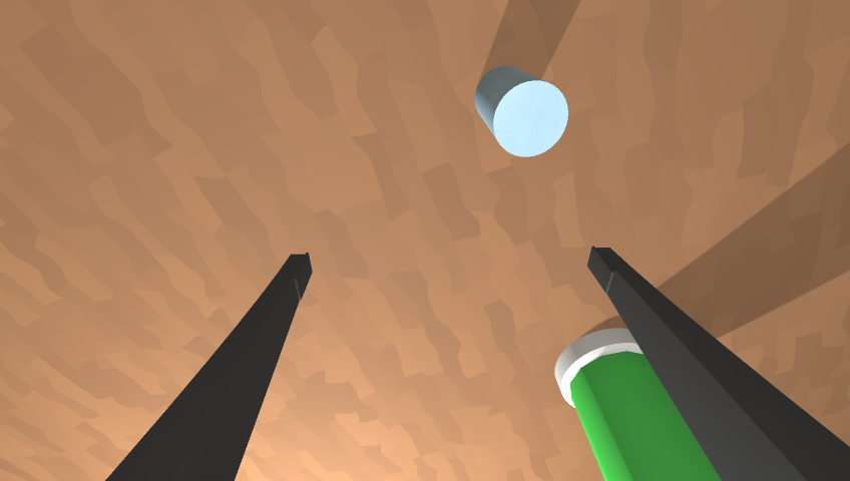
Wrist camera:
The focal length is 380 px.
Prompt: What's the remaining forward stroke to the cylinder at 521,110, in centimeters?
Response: approx. 6.7 centimeters

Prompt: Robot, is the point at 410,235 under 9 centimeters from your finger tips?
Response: no

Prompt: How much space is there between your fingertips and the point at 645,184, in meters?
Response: approx. 0.195 meters

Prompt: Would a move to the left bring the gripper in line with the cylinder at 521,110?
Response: no

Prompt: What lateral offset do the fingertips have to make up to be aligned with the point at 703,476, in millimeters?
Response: right 154 millimeters

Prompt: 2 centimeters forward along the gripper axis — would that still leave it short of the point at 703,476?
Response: no

